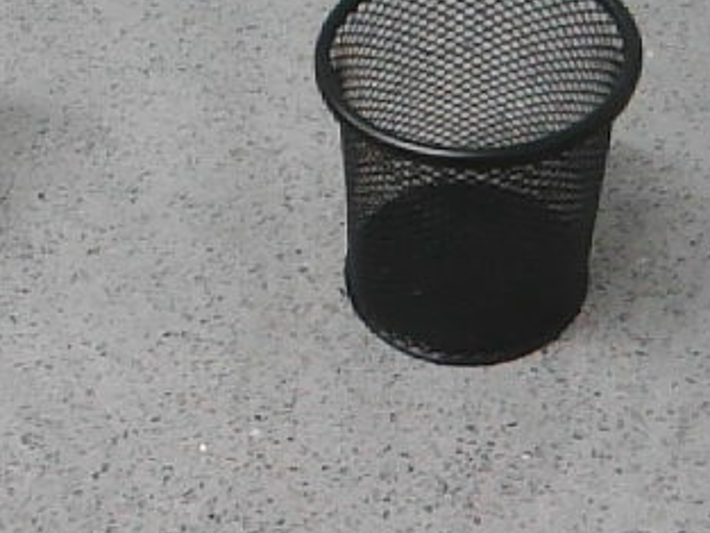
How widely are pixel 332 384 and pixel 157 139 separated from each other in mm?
139

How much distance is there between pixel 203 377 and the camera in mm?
360

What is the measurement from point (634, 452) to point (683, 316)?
0.184ft

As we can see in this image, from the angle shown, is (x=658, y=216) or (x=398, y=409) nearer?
(x=398, y=409)

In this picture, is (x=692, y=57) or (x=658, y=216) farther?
(x=692, y=57)

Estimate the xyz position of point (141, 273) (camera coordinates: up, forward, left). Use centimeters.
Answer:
(-0.2, 39.2, 7.6)

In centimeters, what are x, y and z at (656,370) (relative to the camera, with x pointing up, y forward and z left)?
(-3.3, 35.4, -9.4)

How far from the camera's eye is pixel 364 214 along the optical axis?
1.101ft

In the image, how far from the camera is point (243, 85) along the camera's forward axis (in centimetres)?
45.7

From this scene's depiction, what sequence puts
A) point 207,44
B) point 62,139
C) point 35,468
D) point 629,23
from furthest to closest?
point 207,44 → point 62,139 → point 35,468 → point 629,23

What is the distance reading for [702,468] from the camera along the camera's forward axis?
330 mm

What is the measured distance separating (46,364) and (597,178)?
7.36 inches

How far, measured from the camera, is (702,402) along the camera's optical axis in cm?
34.5

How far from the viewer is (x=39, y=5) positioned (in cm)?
50.0

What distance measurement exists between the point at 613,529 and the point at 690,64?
209 millimetres

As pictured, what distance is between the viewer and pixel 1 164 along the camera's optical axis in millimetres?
433

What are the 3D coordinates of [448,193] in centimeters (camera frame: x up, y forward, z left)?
(2.0, 30.4, -2.5)

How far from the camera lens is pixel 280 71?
1.512 feet

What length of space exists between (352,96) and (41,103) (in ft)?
0.55

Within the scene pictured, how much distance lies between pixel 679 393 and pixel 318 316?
0.12 m

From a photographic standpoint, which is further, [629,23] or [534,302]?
[534,302]

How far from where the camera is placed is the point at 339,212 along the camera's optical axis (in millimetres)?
406

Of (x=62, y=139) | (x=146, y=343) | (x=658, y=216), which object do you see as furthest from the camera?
(x=62, y=139)
